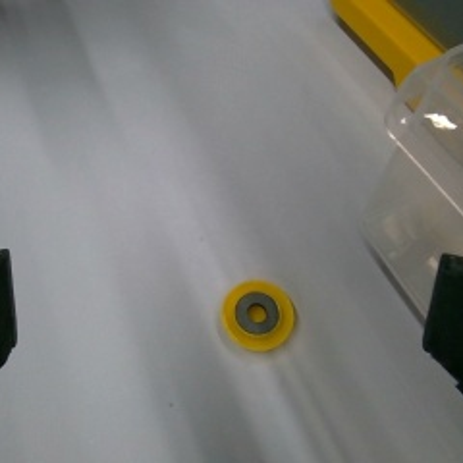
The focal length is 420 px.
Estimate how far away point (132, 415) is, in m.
0.165
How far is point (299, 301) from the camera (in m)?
0.180
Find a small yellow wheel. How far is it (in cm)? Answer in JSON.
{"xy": [257, 319], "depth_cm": 17.5}
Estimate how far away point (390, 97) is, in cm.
22.6
